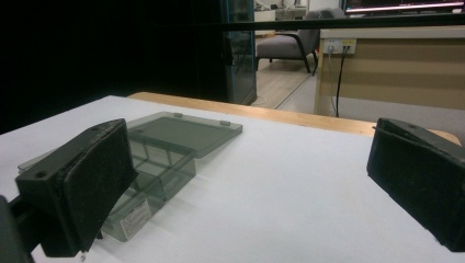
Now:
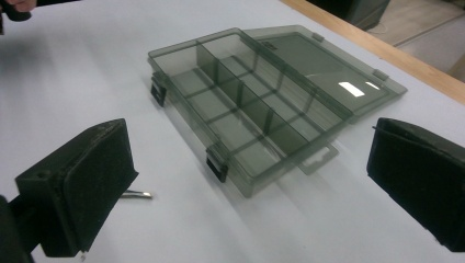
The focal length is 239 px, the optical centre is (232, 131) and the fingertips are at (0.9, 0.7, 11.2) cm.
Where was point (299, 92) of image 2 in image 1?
[160, 152]
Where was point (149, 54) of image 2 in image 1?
[19, 166]
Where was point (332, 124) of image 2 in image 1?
[177, 160]
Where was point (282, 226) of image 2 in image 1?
[157, 249]
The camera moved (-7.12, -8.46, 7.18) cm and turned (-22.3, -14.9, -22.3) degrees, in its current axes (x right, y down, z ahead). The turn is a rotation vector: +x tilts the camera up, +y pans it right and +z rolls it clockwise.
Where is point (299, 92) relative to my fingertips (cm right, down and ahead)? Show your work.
Match in image 1: (160, 152)
Lens distortion: small
Corrected for the turn = (160, 152) rotated by (22.3, 14.9, 22.3) degrees = (237, 42)
Parallax in x = 237 − 299 = -62 px
Pixels from centre = 237 − 232 = 5 px
Depth = (focal length × move right − pixels from centre × move ahead) ÷ parallax = (239 × (-7.12) − 5 × 7.18) ÷ (-62) = (-1701.68 − 35.9) ÷ (-62) = -1737.58 ÷ (-62) = 28.0 cm
Right of the camera = (x − centre x) × depth ÷ focal length = (299 − 232) × 28.0 ÷ 239 = 7.8 cm
Down from the camera = (y − centre y) × depth ÷ focal length = (92 − 131) × 28.0 ÷ 239 = -4.6 cm
Offset = (right, down, depth) − fingertips = (7.8, -4.6, 28.0) − (0.9, 0.7, 11.2) = (6.9, -5.3, 16.8) cm
Between the fingers? no
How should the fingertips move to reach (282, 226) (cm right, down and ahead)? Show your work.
Match in image 1: (157, 249)
Lens distortion: small
Corrected for the turn = (157, 249) rotated by (22.3, 14.9, 22.3) degrees = (207, 126)
Parallax in y = 126 − 226 = -100 px
Pixels from centre = 126 − 131 = -5 px
Depth = (focal length × move down − pixels from centre × move ahead) ÷ parallax = (239 × (-8.46) − (-5) × 7.18) ÷ (-100) = (-2021.94 − (-35.9)) ÷ (-100) = -1986.04 ÷ (-100) = 19.9 cm
Right of the camera = (x − centre x) × depth ÷ focal length = (282 − 232) × 19.9 ÷ 239 = 4.2 cm
Down from the camera = (y − centre y) × depth ÷ focal length = (226 − 131) × 19.9 ÷ 239 = 7.9 cm
Offset = (right, down, depth) − fingertips = (4.2, 7.9, 19.9) − (0.9, 0.7, 11.2) = (3.3, 7.2, 8.7) cm
Between the fingers? no
